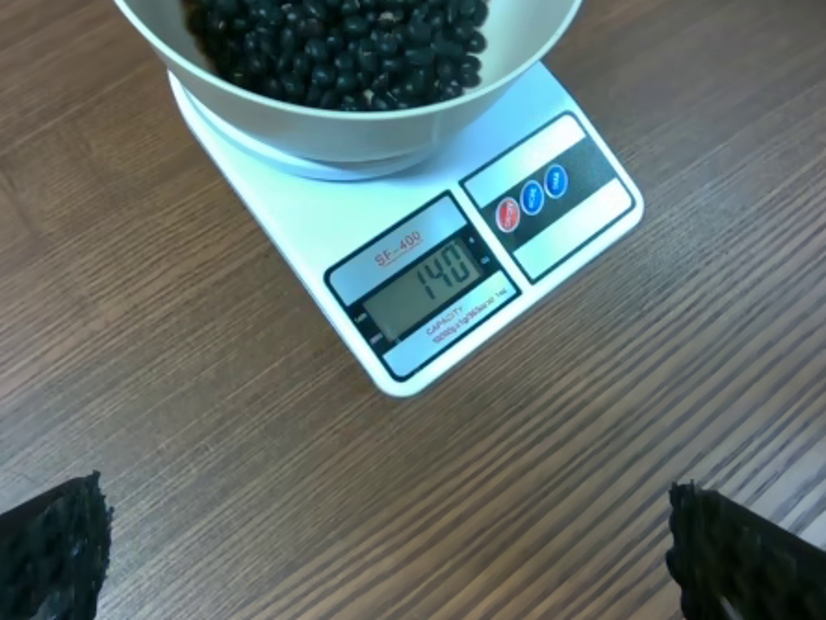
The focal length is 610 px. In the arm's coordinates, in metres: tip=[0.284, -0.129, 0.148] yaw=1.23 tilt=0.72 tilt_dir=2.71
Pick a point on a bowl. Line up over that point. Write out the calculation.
Bowl: at (346, 125)
Spot straight below the gripper: (367, 483)
Offset right in the image ≈ -0.012 m
Offset up in the image ≈ 0.103 m
Image right, in the arm's axes = (cos(yaw), sin(yaw)) = (cos(1.23), sin(1.23)) = (0.334, 0.942)
Image up, in the arm's axes = (-sin(yaw), cos(yaw)) = (-0.942, 0.334)
Move = offset right * image right + offset up * image up = -0.012 * (0.334, 0.942) + 0.103 * (-0.942, 0.334) = (-0.101, 0.023) m
New position = tip + move = (0.284, -0.129) + (-0.101, 0.023) = (0.183, -0.106) m
Distance to move = sqrt((-0.101)^2 + 0.023^2) = 0.104 m
Lined up before the move (within 0.02 m)? 0.104 >= 0.02, so no
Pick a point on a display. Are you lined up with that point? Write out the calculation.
Display: at (429, 271)
Spot straight below the gripper: (367, 483)
Offset right in the image ≈ 0.023 m
Offset up in the image ≈ 0.086 m
Image right, in the arm's axes = (cos(yaw), sin(yaw)) = (cos(1.23), sin(1.23)) = (0.334, 0.942)
Image up, in the arm's axes = (-sin(yaw), cos(yaw)) = (-0.942, 0.334)
Move = offset right * image right + offset up * image up = 0.023 * (0.334, 0.942) + 0.086 * (-0.942, 0.334) = (-0.073, 0.050) m
New position = tip + move = (0.284, -0.129) + (-0.073, 0.050) = (0.211, -0.079) m
Distance to move = sqrt((-0.073)^2 + 0.050^2) = 0.088 m
Lined up (within 0.02 m)? 0.088 >= 0.02, so no
